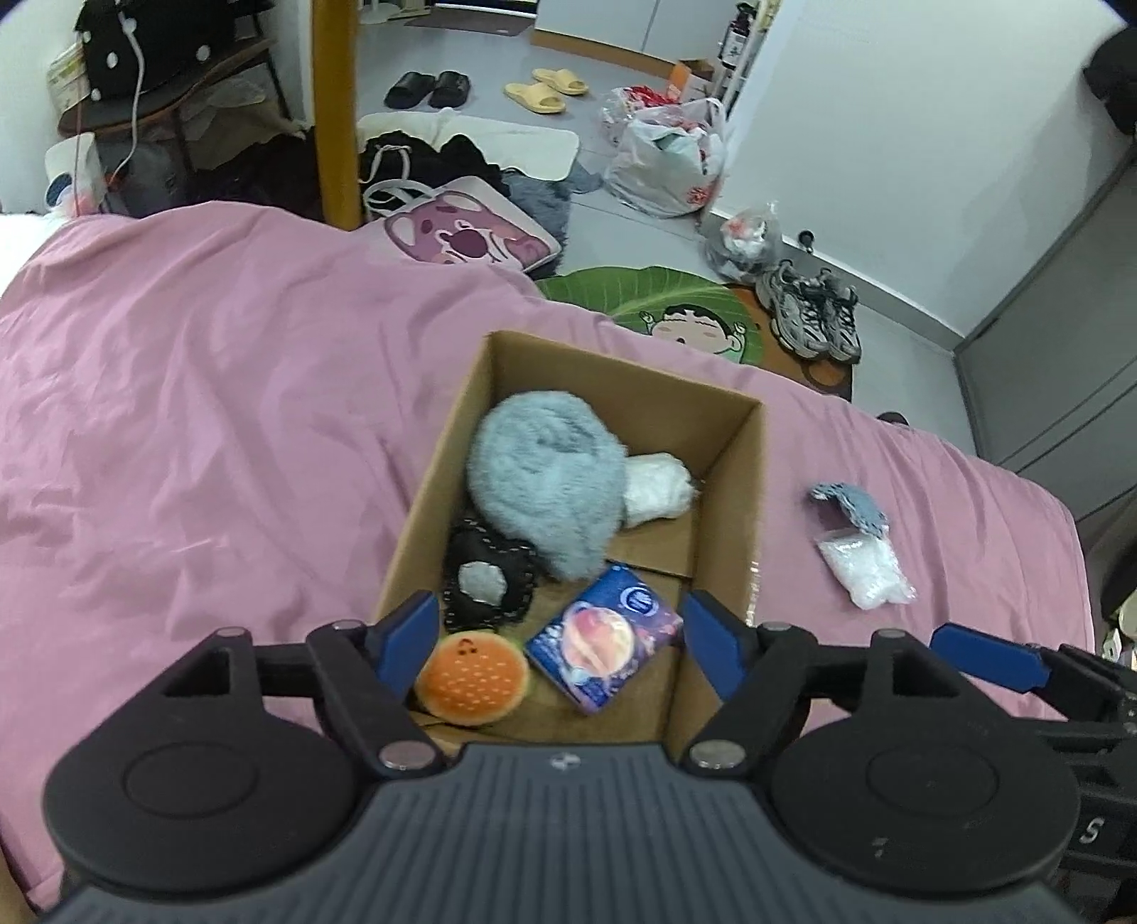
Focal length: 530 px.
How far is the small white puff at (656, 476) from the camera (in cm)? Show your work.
Real size: about 3.8 cm
Opposite edges: (654, 454), (662, 518)
Apparent size = sqrt((662 - 654)^2 + (518 - 454)^2) = 64 px
Distance from the camera = focal length * real size / apparent size = 530 * 3.8 / 64 = 31.5 cm
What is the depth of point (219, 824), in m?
0.04
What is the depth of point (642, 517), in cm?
29.3
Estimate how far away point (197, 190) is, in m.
0.81
